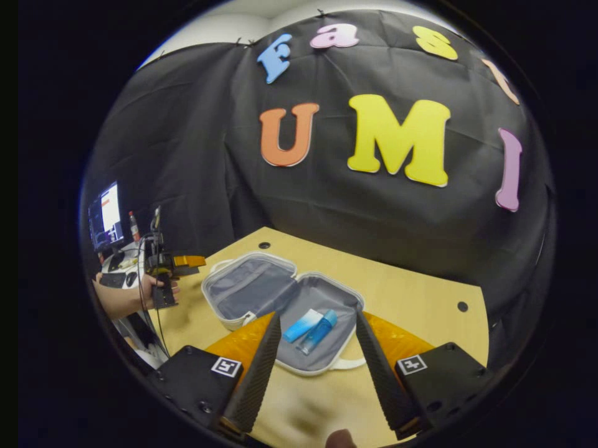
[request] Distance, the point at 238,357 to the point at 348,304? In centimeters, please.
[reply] 48.8
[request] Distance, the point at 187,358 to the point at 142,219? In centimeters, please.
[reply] 122.1
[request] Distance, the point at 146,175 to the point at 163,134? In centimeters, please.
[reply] 26.6
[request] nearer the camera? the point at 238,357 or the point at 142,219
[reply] point at 238,357
